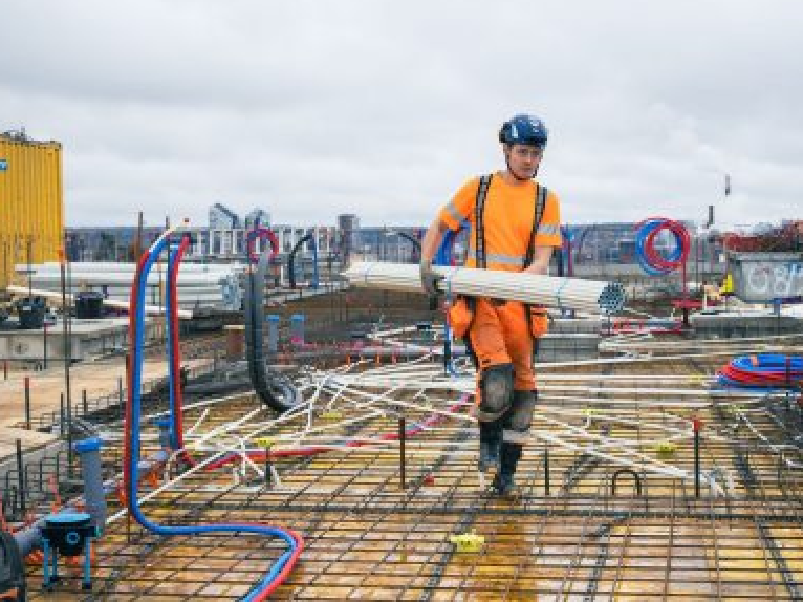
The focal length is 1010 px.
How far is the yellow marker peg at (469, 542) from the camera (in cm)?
425.8
